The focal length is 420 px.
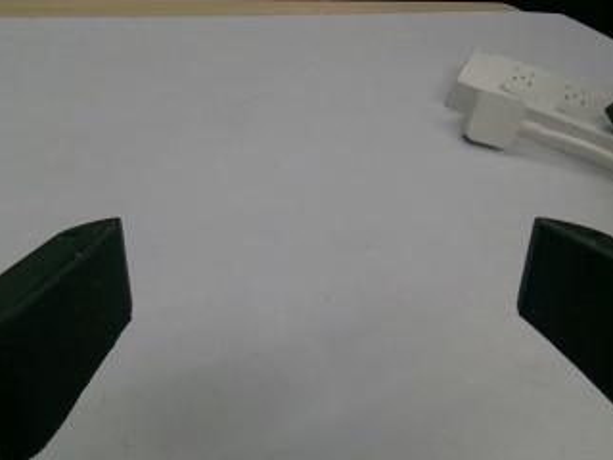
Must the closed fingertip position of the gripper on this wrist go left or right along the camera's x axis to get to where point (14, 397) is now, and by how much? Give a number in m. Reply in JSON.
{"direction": "left", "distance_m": 0.049}

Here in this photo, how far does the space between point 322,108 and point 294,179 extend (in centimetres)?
8.6

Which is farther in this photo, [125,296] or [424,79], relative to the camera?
[424,79]

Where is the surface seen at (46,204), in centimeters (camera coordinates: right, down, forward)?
(-13.1, -1.3, 20.5)

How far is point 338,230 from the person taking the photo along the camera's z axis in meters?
0.229

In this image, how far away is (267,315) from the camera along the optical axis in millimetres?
186

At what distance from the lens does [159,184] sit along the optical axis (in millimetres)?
228

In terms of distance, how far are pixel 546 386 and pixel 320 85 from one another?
25.5cm

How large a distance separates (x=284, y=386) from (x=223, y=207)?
102 millimetres

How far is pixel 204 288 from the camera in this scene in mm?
190

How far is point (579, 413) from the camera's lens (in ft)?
0.599

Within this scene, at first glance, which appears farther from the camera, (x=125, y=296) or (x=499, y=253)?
(x=499, y=253)

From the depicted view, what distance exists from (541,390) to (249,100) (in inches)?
9.78

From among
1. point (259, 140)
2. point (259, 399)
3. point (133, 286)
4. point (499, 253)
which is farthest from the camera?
point (259, 140)

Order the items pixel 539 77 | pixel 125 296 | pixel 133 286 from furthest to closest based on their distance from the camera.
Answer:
pixel 539 77
pixel 133 286
pixel 125 296

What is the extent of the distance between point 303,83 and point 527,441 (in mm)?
274

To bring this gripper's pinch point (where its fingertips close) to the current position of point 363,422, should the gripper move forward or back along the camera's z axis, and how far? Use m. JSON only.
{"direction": "forward", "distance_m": 0.051}

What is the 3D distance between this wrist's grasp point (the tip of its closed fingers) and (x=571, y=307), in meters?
0.055

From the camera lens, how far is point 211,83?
1.009 ft

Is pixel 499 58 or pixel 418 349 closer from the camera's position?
pixel 418 349

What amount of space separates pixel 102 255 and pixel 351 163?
8.31 inches

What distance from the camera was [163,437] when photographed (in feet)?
0.479

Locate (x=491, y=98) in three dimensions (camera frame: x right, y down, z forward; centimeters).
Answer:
(13.3, -9.4, 30.1)

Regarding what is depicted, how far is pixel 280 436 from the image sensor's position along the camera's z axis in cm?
15.4

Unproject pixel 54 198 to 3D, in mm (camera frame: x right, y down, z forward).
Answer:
(-129, -16, 209)

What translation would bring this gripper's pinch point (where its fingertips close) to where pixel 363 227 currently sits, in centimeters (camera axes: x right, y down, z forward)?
(2.4, -0.4, 12.3)

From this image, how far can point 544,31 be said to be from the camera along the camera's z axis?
523 millimetres
